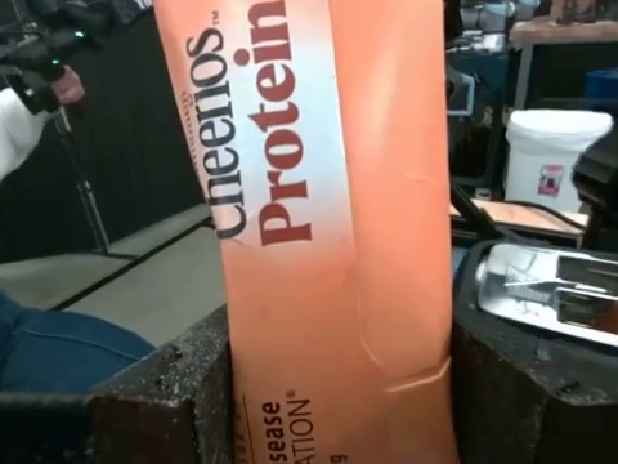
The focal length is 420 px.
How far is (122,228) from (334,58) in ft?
8.144

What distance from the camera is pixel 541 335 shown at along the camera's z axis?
0.238 meters

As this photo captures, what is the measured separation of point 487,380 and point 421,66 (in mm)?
57

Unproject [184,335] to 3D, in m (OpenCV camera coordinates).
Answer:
(-0.023, 0.019, 0.077)

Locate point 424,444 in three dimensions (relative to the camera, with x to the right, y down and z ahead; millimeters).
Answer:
(23, 42, 83)

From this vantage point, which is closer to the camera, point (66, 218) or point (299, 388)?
point (299, 388)

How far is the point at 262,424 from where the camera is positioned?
0.080 m

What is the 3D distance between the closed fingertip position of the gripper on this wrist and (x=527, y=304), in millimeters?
194

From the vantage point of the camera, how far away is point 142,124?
2201mm

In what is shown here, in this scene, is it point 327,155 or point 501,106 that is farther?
point 501,106

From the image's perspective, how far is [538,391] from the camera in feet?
0.201

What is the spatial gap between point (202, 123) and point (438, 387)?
0.220ft

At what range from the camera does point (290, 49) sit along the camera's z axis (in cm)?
7.3

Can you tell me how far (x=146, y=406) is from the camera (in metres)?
0.045

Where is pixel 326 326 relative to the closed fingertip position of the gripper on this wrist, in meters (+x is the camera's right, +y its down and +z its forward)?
(-0.004, -0.002, -0.031)

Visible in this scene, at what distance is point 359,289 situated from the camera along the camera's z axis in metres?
0.078

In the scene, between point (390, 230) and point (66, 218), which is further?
point (66, 218)

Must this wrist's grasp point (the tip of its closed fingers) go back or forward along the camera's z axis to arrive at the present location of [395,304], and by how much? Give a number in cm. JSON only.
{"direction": "back", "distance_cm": 3.0}

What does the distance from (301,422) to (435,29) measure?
0.077 m

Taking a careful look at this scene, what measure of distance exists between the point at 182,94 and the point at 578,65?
2688mm

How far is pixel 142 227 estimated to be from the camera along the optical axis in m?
2.391

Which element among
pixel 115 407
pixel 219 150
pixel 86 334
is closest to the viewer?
pixel 115 407

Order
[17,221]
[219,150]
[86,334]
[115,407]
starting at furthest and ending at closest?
[17,221], [86,334], [219,150], [115,407]

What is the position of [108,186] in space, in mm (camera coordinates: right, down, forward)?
(-1073, -245, 2196)

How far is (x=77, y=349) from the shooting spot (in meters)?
0.584

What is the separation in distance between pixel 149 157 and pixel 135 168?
0.097 metres

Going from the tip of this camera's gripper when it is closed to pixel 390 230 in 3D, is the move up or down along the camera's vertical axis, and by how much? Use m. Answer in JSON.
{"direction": "up", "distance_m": 0.020}
